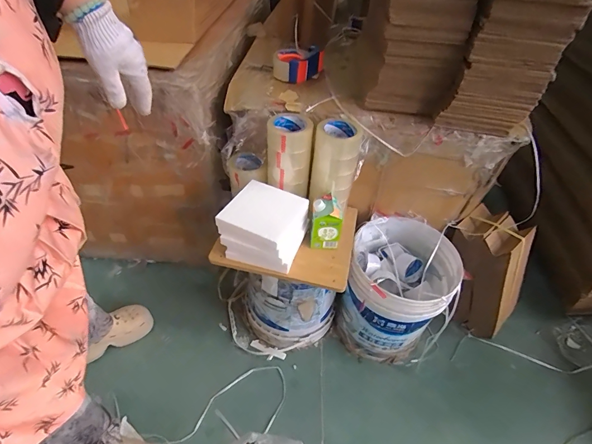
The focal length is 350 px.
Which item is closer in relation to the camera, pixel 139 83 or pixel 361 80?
pixel 139 83

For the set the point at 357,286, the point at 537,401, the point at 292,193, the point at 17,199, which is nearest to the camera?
the point at 17,199

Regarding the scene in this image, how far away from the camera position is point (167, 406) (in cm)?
102.2

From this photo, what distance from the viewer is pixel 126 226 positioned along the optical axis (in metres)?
1.229

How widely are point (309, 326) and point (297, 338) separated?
3.04 inches

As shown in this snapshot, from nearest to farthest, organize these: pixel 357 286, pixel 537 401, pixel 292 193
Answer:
pixel 292 193 < pixel 357 286 < pixel 537 401

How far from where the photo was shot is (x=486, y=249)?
3.449 ft

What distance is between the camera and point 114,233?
1250 mm

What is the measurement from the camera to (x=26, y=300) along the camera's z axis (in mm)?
397

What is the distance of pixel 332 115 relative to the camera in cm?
86.2

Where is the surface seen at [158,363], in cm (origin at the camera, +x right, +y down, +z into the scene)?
(-44.4, 45.6, 112.0)

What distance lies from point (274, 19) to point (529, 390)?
4.757 feet

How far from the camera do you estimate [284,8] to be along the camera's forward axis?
112.9 cm

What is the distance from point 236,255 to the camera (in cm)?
87.2

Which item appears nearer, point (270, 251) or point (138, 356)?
point (270, 251)

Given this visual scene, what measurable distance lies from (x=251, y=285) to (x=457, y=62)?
2.515ft

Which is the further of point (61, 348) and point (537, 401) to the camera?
point (537, 401)

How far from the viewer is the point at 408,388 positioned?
1.085 metres

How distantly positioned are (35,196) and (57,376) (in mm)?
428

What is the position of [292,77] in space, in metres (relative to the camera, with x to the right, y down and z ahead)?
(-0.011, -0.385, 0.935)

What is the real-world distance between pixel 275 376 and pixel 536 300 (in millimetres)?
1051

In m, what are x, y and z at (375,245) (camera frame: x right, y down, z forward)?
(0.247, 0.074, 1.096)

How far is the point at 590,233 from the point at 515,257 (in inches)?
12.99
